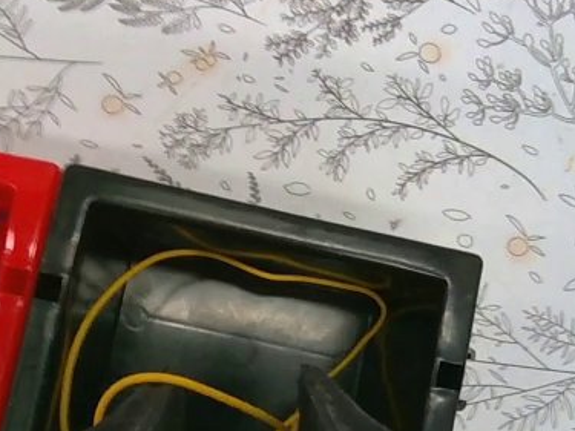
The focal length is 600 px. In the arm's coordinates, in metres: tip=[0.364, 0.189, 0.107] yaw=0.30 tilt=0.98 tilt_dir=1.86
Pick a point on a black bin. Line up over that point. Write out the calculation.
Black bin: pixel (200, 319)
Spot straight below the gripper: (238, 377)
Error right in the image: about -0.015 m
Error up in the image: about 0.022 m
Image right, in the arm's axes = (cos(yaw), sin(yaw)) = (cos(0.30), sin(0.30)) = (0.955, 0.296)
Image up, in the arm's axes = (-sin(yaw), cos(yaw)) = (-0.296, 0.955)
Move = error right * image right + error up * image up = -0.015 * (0.955, 0.296) + 0.022 * (-0.296, 0.955) = (-0.021, 0.017) m
New position = tip + move = (0.364, 0.189) + (-0.021, 0.017) = (0.343, 0.206) m
Distance to move = sqrt((-0.021)^2 + 0.017^2) = 0.027 m
Lined up before moving (within 0.02 m)? 0.027 >= 0.02, so no
